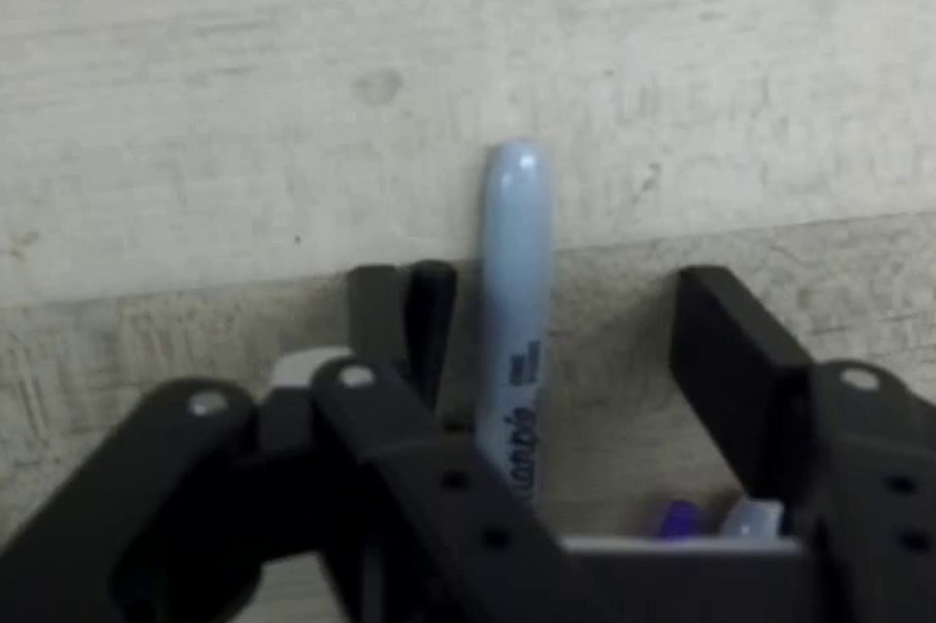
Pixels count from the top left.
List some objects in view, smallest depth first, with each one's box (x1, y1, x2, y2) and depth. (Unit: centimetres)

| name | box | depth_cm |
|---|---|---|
| light blue marker | [475, 140, 553, 503] | 16.0 |
| purple pen | [656, 501, 703, 540] | 18.0 |

